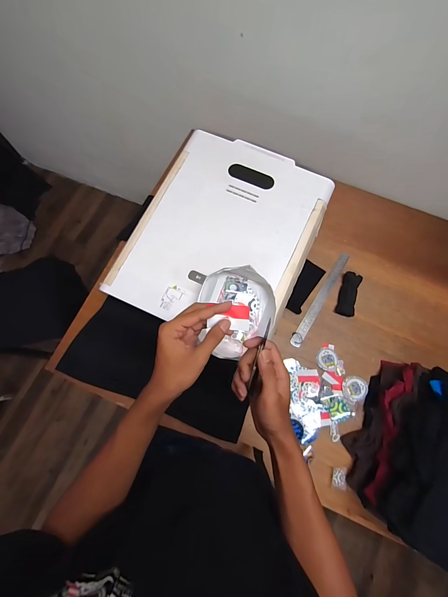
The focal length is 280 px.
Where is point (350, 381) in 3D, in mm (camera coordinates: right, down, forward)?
(334, 219, 732)

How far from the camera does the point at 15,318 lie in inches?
43.83

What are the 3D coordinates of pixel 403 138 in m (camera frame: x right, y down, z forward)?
(0.555, -0.495, 0.853)

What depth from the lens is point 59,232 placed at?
5.803ft

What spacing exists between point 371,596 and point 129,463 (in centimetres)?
164.3

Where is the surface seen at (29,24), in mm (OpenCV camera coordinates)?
(-1046, -1476, 1490)

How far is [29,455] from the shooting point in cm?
137.4

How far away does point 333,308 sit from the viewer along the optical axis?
0.792 m

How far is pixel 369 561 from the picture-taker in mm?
1264

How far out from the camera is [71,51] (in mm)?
1612

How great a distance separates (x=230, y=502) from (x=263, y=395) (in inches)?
12.98

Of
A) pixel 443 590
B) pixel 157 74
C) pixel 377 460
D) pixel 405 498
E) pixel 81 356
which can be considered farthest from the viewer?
pixel 157 74

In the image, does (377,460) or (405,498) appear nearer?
(405,498)

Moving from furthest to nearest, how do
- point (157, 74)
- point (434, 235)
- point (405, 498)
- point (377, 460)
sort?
point (157, 74) → point (434, 235) → point (377, 460) → point (405, 498)

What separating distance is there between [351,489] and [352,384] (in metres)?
0.244

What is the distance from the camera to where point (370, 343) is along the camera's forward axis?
78.0cm

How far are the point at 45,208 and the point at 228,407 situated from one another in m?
1.796

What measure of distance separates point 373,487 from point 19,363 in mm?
1661

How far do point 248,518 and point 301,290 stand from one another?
1.806 feet

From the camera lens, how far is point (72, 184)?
187.0 centimetres

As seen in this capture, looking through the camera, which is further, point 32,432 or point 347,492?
point 32,432

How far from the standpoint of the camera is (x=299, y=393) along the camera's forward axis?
2.395 feet

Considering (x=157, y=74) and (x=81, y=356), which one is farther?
(x=157, y=74)
